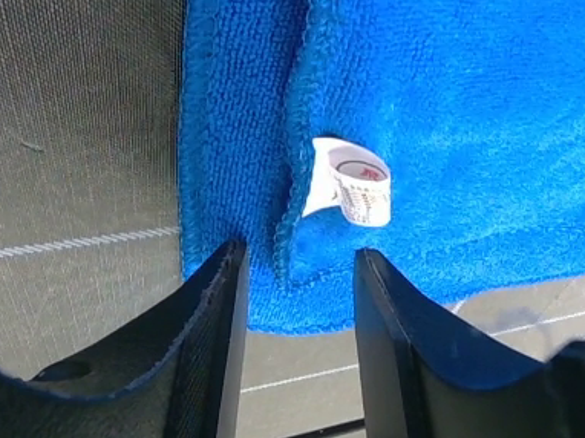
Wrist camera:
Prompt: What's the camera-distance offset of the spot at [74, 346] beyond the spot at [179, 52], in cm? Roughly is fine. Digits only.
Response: 7

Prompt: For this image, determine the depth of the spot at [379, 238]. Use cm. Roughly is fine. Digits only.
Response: 16

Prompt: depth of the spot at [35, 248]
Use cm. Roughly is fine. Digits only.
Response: 14

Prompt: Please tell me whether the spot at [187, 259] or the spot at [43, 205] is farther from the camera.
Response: spot at [187, 259]

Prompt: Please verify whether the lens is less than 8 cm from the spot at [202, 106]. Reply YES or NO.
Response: NO

